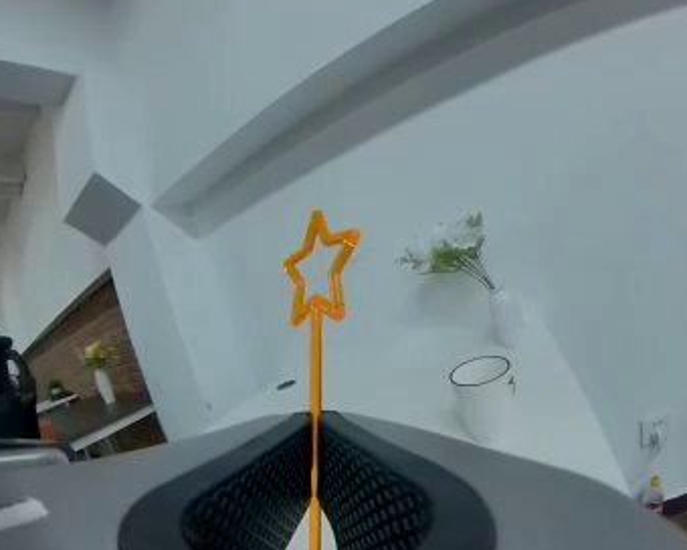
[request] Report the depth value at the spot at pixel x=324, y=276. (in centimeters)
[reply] Maybe 85.0 cm.
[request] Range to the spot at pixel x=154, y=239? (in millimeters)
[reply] 918 mm from the camera.
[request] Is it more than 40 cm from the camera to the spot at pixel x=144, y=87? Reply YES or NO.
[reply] YES
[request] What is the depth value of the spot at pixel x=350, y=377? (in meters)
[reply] Roughly 0.773 m from the viewpoint.
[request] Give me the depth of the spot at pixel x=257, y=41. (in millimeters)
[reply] The depth is 651 mm.
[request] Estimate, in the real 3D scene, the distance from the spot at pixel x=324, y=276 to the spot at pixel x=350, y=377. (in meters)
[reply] Around 0.283 m.
